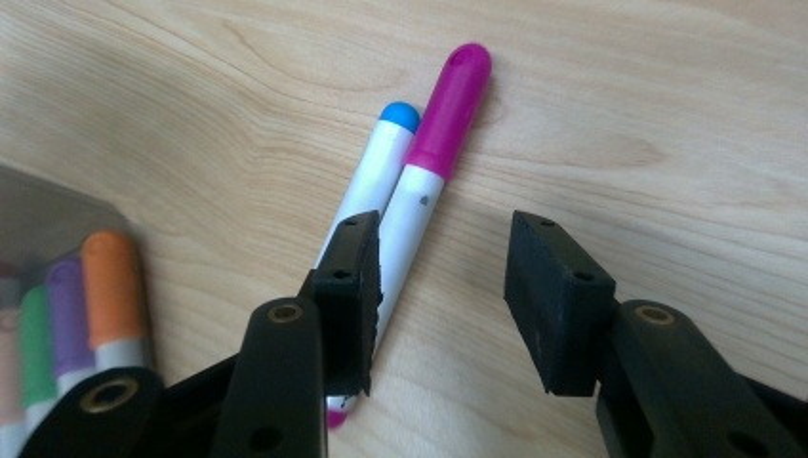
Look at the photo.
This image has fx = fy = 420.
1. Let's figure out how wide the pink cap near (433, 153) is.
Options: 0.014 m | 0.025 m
0.014 m
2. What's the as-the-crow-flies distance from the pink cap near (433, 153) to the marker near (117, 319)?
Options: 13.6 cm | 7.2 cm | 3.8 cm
13.6 cm
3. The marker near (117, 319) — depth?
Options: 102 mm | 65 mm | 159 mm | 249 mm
159 mm
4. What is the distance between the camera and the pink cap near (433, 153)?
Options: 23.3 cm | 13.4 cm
13.4 cm
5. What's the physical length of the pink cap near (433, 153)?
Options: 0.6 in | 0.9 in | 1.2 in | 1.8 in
1.8 in
